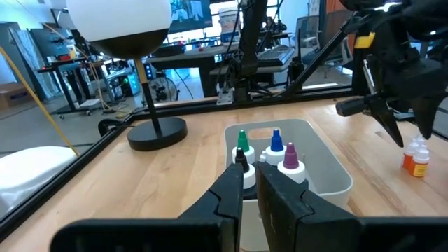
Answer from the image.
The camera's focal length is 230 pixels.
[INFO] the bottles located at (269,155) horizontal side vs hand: Right
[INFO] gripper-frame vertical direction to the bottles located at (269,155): Down
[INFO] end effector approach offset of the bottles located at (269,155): 14 centimeters
